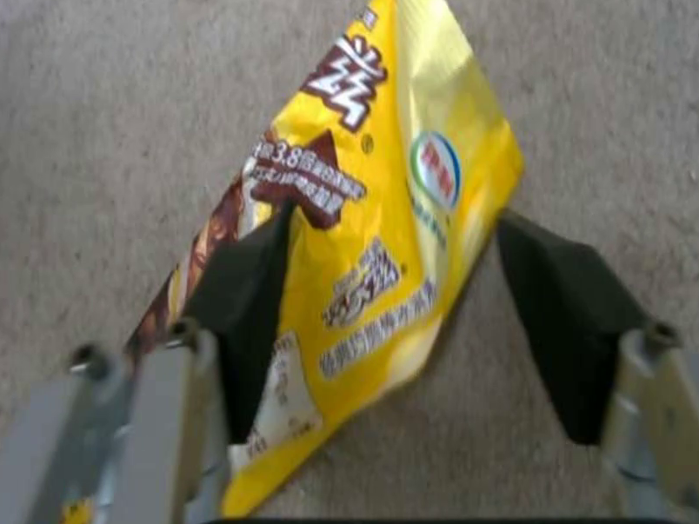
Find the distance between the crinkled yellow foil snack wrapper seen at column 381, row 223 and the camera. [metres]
About 0.121 m.

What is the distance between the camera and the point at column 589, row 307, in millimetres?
It's about 86 mm away.

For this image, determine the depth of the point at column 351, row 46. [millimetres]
That's 122 mm.

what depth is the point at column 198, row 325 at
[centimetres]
Looks like 8.6 cm.

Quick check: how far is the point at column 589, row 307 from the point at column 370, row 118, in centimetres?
Around 6.7 cm.

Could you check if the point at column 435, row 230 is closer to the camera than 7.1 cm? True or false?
False

